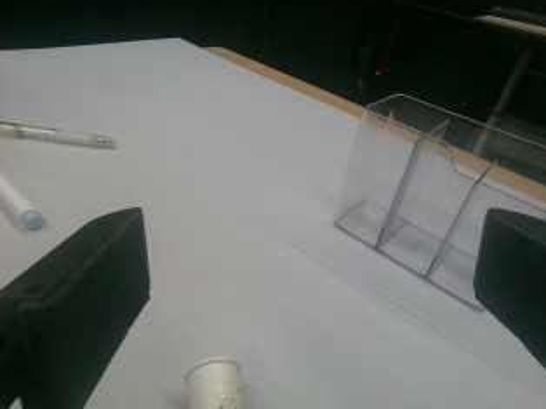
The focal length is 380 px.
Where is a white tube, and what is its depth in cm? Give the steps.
Location: (213, 376)
Edge pixels: (185, 382), (239, 382)
Span in pixels = 239 - 185 = 54 px
True span ~ 2.4 cm
Distance from the camera = focal length * true span / span in pixels = 380 * 2.4 / 54 = 16.9 cm
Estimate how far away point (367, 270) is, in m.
0.28
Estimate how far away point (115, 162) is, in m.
0.34
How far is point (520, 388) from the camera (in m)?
0.21
